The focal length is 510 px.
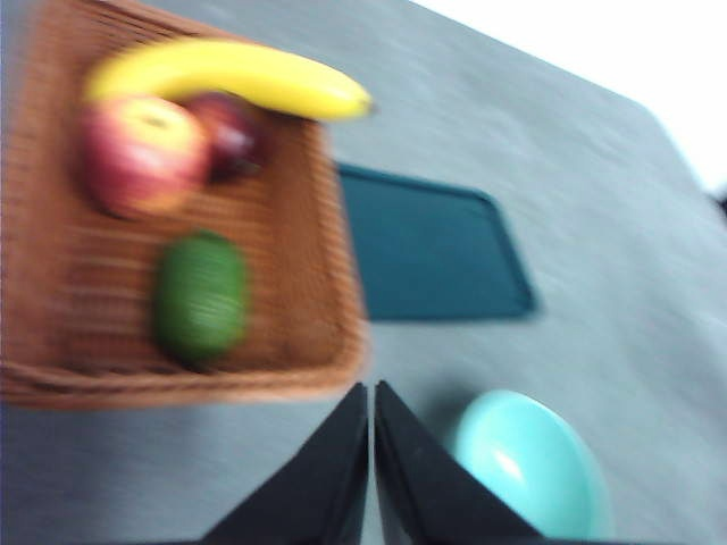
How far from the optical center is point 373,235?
1.532ft

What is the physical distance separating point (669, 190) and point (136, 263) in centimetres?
90.2

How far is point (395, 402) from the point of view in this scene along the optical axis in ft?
0.360

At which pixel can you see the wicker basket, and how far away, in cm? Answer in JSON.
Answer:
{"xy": [306, 250], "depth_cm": 36.0}

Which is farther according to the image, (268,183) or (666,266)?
(666,266)

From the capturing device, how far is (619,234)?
73.0 centimetres

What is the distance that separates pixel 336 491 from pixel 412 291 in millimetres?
383

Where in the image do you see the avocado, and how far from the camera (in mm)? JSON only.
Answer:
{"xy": [200, 300], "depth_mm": 289}

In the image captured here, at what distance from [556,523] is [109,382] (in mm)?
307

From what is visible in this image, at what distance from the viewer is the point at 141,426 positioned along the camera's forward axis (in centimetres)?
29.0

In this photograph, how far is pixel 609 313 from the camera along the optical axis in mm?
609

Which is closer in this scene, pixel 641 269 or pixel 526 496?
pixel 526 496

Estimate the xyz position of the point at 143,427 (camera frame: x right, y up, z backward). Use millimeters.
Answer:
(-128, -86, -290)

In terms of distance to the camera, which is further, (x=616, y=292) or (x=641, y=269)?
(x=641, y=269)

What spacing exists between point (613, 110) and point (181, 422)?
3.169ft

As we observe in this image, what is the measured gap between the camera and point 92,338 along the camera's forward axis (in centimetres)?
29.2

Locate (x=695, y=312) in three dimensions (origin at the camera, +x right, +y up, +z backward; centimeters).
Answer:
(45.4, -5.5, -72.7)

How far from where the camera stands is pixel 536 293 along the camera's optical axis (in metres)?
0.554

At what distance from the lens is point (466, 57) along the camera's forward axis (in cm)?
76.9
